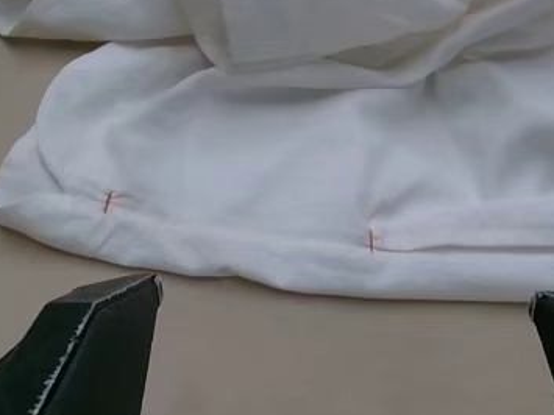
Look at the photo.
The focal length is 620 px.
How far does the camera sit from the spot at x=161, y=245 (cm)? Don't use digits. Twenty-two centimetres
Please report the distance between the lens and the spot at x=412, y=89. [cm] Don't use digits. Thirty-one centimetres
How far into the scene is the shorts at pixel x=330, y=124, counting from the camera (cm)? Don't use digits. Twenty-eight centimetres
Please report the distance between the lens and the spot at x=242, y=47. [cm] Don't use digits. Twenty-seven centimetres
